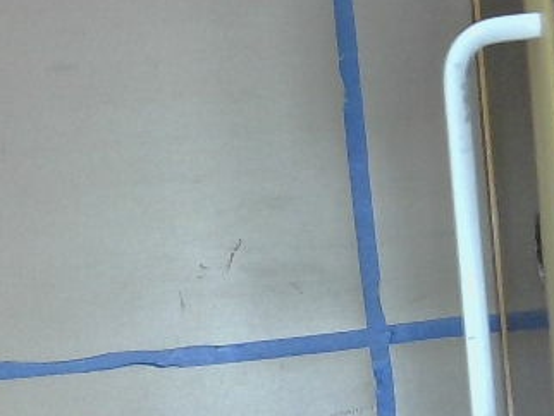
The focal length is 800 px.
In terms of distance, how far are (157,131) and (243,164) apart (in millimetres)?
47

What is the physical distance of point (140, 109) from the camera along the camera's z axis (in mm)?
413

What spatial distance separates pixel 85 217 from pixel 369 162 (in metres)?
0.15

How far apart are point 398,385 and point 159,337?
128 mm

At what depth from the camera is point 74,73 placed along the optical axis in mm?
413

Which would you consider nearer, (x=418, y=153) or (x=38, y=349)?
(x=418, y=153)

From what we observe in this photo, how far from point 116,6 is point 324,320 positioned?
0.19m

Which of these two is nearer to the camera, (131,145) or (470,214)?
(470,214)

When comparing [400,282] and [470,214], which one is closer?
[470,214]

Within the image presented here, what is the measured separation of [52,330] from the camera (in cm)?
43.1

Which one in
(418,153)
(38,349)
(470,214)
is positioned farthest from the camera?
(38,349)

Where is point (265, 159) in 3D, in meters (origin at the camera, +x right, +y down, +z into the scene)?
(-0.006, -0.025, 0.411)

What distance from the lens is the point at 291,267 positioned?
1.366 feet

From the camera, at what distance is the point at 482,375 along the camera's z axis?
0.26m

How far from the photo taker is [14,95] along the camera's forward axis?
1.369ft

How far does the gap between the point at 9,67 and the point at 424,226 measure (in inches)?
8.93

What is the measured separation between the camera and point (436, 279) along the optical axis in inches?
16.17

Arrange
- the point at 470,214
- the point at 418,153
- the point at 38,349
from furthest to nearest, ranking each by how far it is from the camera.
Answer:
the point at 38,349, the point at 418,153, the point at 470,214

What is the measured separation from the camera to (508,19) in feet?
0.78

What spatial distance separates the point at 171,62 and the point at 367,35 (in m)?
0.10

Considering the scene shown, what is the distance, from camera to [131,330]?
42.8 cm

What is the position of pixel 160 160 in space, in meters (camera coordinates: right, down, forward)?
(-0.059, -0.024, 0.415)

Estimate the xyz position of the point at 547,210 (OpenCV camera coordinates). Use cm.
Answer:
(8.3, 0.1, 24.0)
